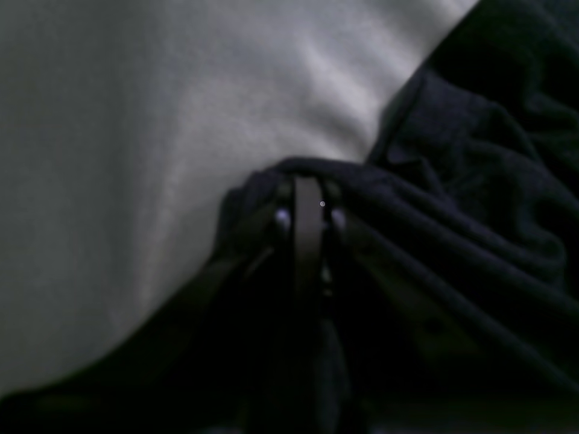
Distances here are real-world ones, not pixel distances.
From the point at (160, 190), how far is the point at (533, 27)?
The point at (533, 27) lies at a distance from the point at (160, 190) of about 0.164 metres.
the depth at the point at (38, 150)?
By my estimate, the point at (38, 150) is 0.118 metres from the camera.
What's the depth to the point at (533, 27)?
The range from the camera to the point at (533, 27) is 0.132 metres.
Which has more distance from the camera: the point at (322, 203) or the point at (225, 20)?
Checking the point at (225, 20) against the point at (322, 203), the farther from the camera turns out to be the point at (225, 20).
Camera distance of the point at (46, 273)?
The distance from the camera to the point at (46, 273) comes out to 0.113 metres.
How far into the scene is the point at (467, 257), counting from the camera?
The point at (467, 257) has a depth from the camera of 0.114 metres.
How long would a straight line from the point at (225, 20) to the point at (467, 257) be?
As the crow flies, the point at (225, 20) to the point at (467, 257) is 0.129 metres.
